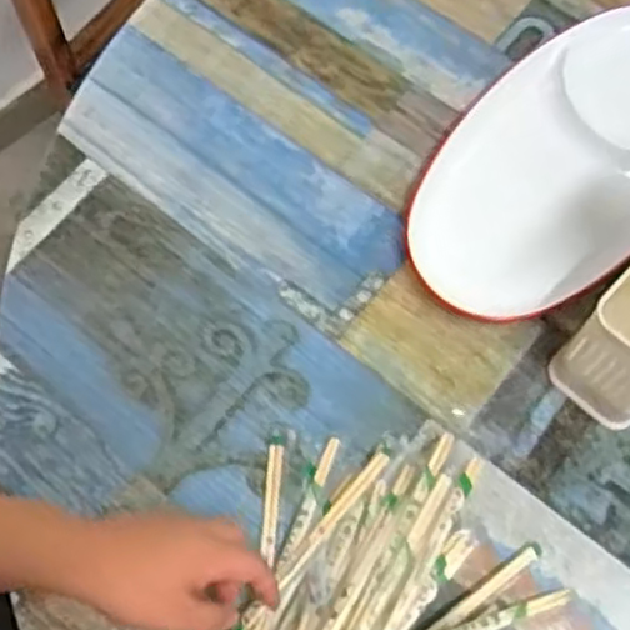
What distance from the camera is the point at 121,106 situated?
778 mm

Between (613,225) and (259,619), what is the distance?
42.0 cm

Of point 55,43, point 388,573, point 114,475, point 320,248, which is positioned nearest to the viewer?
point 388,573

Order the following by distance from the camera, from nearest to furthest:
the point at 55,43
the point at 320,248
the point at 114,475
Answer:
the point at 114,475
the point at 320,248
the point at 55,43

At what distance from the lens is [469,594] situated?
0.616 m

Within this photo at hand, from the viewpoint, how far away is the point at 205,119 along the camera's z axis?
2.535 ft

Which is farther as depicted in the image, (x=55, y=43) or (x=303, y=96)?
(x=55, y=43)

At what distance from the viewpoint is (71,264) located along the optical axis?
0.728m

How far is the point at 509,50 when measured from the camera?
2.600ft

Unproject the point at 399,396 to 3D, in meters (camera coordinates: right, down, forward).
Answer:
(0.065, 0.064, 0.681)

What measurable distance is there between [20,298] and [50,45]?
22.06 inches

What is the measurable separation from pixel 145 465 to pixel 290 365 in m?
0.136

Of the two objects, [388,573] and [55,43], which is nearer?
[388,573]

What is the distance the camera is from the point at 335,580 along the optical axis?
23.82 inches

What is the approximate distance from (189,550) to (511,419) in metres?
0.280

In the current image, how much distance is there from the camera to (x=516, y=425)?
26.54 inches

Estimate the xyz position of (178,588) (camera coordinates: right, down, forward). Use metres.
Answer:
(-0.081, 0.161, 0.509)

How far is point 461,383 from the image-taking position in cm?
68.4

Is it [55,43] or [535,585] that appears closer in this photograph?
[535,585]

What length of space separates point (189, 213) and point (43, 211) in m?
0.122

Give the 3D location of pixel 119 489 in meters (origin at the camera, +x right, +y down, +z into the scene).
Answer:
(-0.148, 0.132, 0.655)

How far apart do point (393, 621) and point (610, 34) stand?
520mm

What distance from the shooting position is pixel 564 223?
28.48 inches
